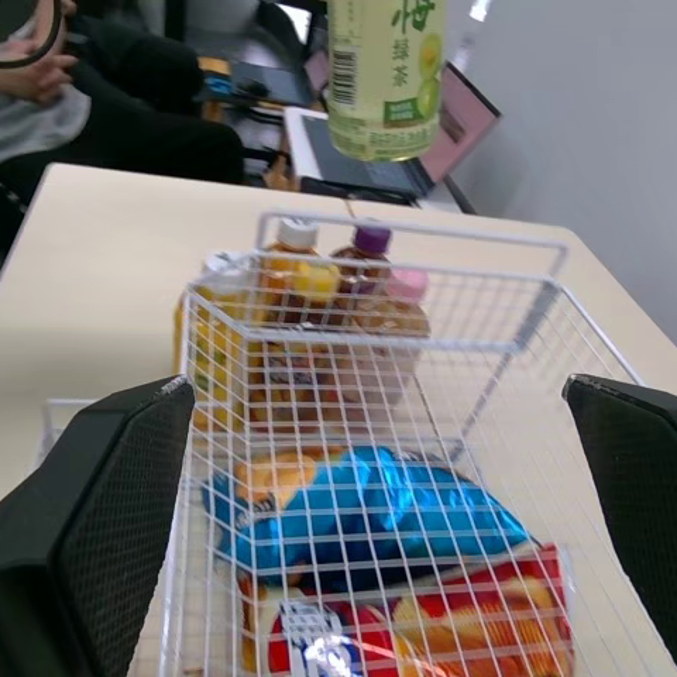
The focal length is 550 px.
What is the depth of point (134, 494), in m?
0.07
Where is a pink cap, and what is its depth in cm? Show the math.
Position in the image: (406, 285)
Opposite edges: (385, 286), (428, 286)
Size in the image = 428 - 385 = 43 px
True size ≈ 2.9 cm
Distance from the camera = focal length · true size / size in the image = 550 · 2.9 / 43 = 37.1 cm
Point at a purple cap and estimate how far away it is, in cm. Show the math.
Position in the image: (373, 240)
Opposite edges: (353, 240), (389, 240)
Size in the image = 389 - 353 = 36 px
True size ≈ 2.9 cm
Distance from the camera = focal length · true size / size in the image = 550 · 2.9 / 36 = 44.3 cm
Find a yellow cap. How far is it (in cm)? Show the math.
Position in the image: (316, 281)
Opposite edges: (293, 281), (338, 284)
Size in the image = √((338 - 293)² + (284 - 281)²) = 45 px
True size ≈ 3.1 cm
Distance from the camera = focal length · true size / size in the image = 550 · 3.1 / 45 = 37.9 cm
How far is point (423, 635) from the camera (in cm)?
27.3
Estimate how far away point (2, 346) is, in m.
0.45
